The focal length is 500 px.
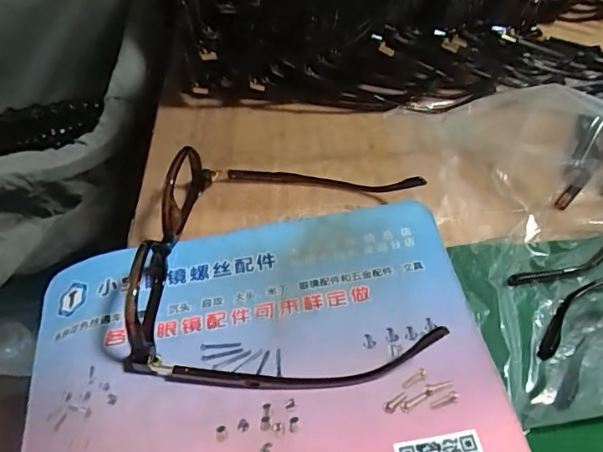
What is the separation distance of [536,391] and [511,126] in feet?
0.65

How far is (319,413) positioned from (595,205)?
0.726 feet

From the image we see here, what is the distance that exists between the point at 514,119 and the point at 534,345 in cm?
18.1

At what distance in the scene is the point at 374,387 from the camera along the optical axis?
0.24 metres

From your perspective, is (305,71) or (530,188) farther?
(305,71)

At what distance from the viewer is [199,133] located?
1.253ft

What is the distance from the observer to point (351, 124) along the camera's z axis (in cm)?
37.5

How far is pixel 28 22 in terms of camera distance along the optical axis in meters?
0.82

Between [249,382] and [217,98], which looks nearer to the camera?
[249,382]

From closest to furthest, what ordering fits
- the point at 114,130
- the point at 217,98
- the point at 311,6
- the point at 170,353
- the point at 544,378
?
the point at 544,378 → the point at 170,353 → the point at 311,6 → the point at 217,98 → the point at 114,130

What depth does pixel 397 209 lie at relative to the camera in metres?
0.30

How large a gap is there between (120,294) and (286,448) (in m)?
0.13

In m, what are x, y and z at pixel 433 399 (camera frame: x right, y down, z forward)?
(0.063, 0.083, 0.233)

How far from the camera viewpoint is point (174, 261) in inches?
11.80

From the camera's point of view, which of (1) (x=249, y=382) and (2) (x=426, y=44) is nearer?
(1) (x=249, y=382)

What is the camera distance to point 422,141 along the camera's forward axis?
13.73 inches

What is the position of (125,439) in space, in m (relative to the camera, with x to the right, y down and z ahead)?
(-0.080, 0.098, 0.232)

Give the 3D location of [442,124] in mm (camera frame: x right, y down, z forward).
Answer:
(106, -77, 365)

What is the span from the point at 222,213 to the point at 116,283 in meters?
0.08

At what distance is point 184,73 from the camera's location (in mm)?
382

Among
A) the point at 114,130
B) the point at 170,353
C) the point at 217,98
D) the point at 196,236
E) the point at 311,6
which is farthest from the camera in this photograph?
the point at 114,130

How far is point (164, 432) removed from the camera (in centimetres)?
23.3

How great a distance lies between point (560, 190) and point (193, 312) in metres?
0.24
